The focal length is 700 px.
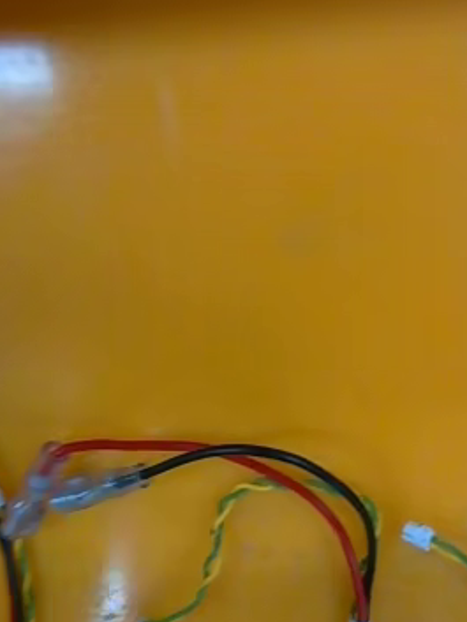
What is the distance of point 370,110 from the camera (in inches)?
4.59

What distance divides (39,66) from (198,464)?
77 mm

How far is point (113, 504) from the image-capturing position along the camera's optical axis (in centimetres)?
14.2

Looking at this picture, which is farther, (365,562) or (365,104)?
(365,562)

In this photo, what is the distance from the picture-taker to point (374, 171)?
0.119m

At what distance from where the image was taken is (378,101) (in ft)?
0.381

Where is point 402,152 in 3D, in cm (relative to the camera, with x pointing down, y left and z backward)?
(-2.7, -2.9, -11.8)

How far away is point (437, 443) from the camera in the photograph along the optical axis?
0.424 ft

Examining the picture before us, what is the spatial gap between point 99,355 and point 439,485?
0.070 metres

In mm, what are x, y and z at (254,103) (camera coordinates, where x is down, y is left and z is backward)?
(-34, -4, -119)

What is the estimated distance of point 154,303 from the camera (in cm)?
13.0

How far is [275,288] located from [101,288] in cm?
3.2

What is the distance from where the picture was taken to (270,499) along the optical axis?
137 millimetres

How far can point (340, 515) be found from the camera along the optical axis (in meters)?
0.136

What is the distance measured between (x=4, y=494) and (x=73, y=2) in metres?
0.094

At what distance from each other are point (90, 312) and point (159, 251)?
1.8 centimetres

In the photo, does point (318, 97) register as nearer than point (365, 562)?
Yes

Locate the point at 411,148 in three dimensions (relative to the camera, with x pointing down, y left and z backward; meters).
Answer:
(-0.027, -0.030, -0.117)

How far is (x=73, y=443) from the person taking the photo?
13.9 centimetres

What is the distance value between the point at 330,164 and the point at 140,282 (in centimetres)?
4.0
